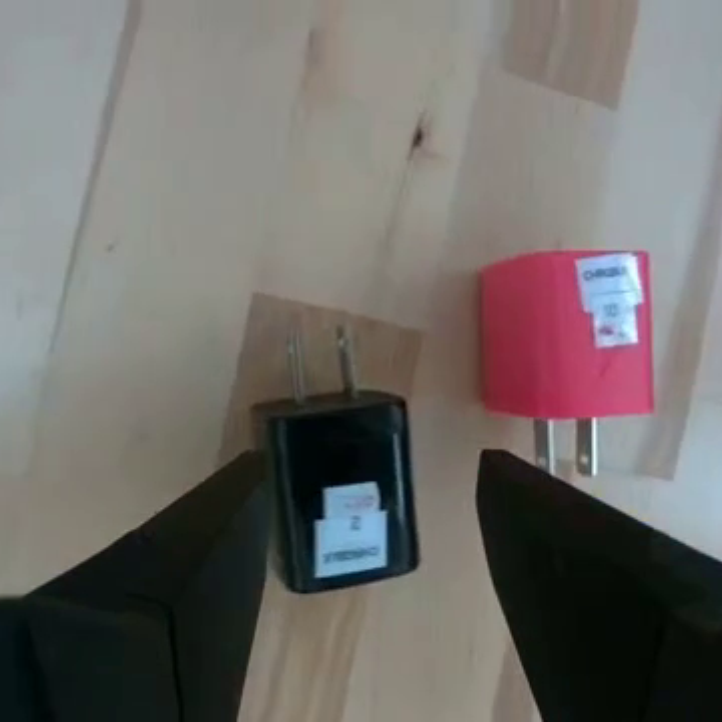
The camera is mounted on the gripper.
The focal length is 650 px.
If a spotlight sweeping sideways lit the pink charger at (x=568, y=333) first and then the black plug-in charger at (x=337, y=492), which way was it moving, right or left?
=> left
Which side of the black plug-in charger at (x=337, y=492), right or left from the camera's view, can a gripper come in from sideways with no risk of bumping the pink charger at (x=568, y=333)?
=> left
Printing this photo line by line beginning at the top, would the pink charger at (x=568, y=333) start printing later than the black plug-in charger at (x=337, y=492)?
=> no
